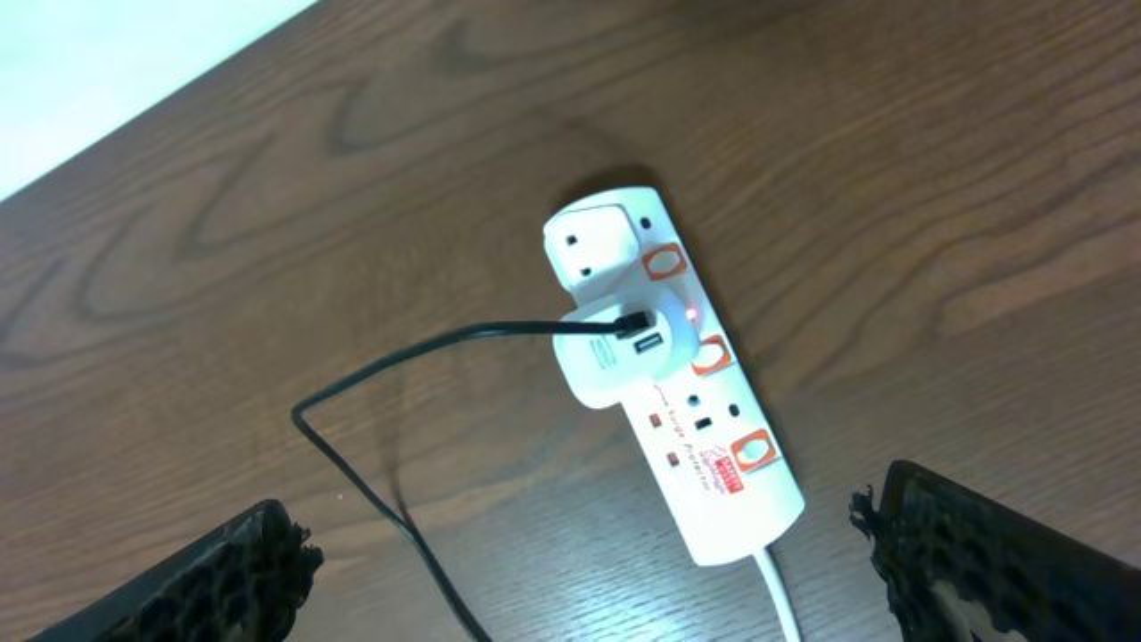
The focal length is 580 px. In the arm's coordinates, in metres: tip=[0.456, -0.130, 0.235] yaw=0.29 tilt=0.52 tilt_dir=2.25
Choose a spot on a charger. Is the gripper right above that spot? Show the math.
Charger: pixel (614, 359)
Where the gripper would land: (655, 406)
Offset right in the picture ≈ -0.018 m
Offset up in the picture ≈ 0.025 m
Picture right, in the arm's axes = (cos(yaw), sin(yaw)) = (cos(0.29), sin(0.29)) = (0.958, 0.286)
Picture up, in the arm's axes = (-sin(yaw), cos(yaw)) = (-0.286, 0.958)
Move = offset right * picture right + offset up * picture up = -0.018 * (0.958, 0.286) + 0.025 * (-0.286, 0.958) = (-0.024, 0.019) m
Target = tip + move = (0.456, -0.130) + (-0.024, 0.019) = (0.432, -0.111) m
Length of the move = sqrt((-0.024)^2 + 0.019^2) = 0.031 m
Lined up (within 0.02 m)? 0.031 >= 0.02, so no
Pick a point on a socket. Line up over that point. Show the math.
Socket: pixel (669, 386)
Where the gripper would land: (655, 406)
Offset right in the picture ≈ 0.007 m
Offset up in the picture ≈ 0.010 m
Picture right, in the arm's axes = (cos(yaw), sin(yaw)) = (cos(0.29), sin(0.29)) = (0.958, 0.286)
Picture up, in the arm's axes = (-sin(yaw), cos(yaw)) = (-0.286, 0.958)
Move = offset right * picture right + offset up * picture up = 0.007 * (0.958, 0.286) + 0.010 * (-0.286, 0.958) = (0.004, 0.012) m
Target = tip + move = (0.456, -0.130) + (0.004, 0.012) = (0.460, -0.118) m
Length of the move = sqrt(0.004^2 + 0.012^2) = 0.013 m
Lined up already (within 0.02 m)? 0.013 < 0.02, so yes
